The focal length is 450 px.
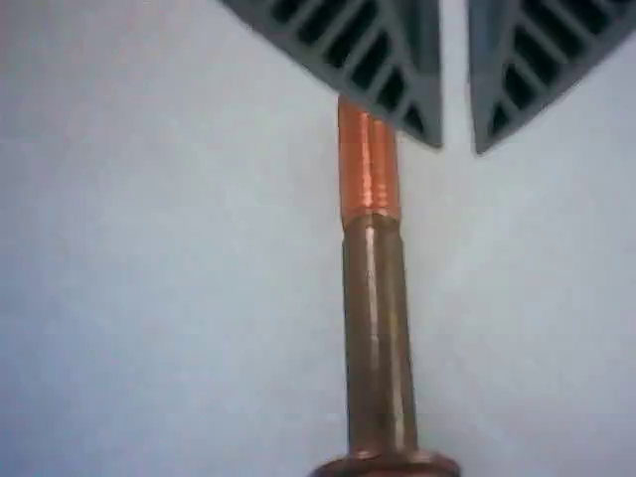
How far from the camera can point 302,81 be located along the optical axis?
16.0 centimetres

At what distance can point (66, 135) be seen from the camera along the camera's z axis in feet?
0.54

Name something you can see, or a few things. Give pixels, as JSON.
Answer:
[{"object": "copper bolt", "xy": [375, 328]}]

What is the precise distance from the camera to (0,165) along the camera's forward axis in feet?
0.55
